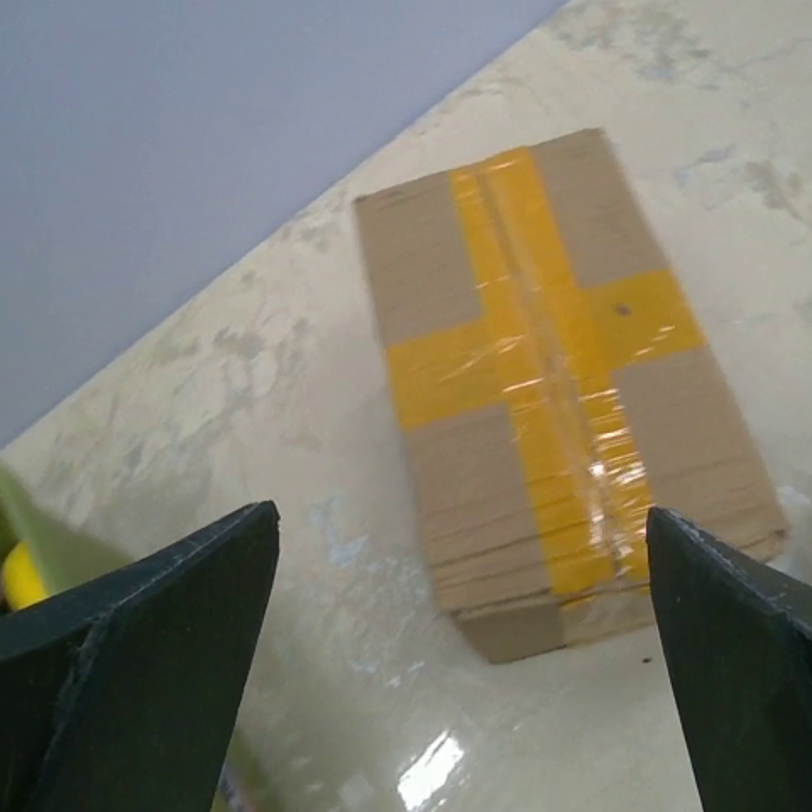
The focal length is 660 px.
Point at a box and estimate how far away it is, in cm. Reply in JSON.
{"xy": [565, 405], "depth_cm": 30.4}
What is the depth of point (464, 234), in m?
0.35
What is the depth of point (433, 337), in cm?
33.0
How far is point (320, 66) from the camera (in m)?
0.55
